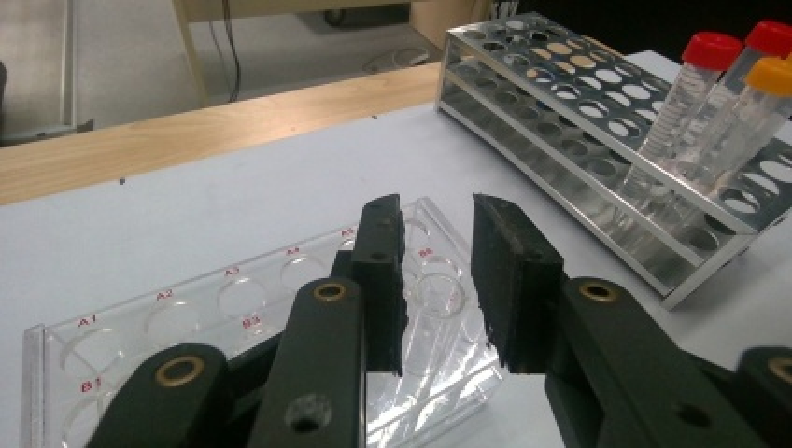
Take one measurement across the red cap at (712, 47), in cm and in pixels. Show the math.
Physical size: about 1.7 cm
Edge pixels: (707, 68), (716, 34)
Size in the image = sqrt((716 - 707)^2 + (68 - 34)^2) = 35 px
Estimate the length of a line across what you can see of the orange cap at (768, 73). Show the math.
Physical size: about 1.6 cm
Edge pixels: (768, 58), (768, 92)
Size in the image = 92 - 58 = 34 px
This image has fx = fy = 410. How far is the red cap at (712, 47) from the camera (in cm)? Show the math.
Distance = focal length * physical size / size in the image = 410 * 1.7 / 35 = 19.9 cm
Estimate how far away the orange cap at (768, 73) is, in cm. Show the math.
Distance = focal length * physical size / size in the image = 410 * 1.6 / 34 = 19.3 cm
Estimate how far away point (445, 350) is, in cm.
14.3
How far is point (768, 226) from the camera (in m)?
0.198
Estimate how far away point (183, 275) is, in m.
0.233
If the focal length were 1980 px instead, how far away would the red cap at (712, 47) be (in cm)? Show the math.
Distance = focal length * physical size / size in the image = 1980 * 1.7 / 35 = 96.2 cm
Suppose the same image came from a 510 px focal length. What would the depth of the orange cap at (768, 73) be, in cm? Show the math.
Distance = focal length * physical size / size in the image = 510 * 1.6 / 34 = 24.0 cm
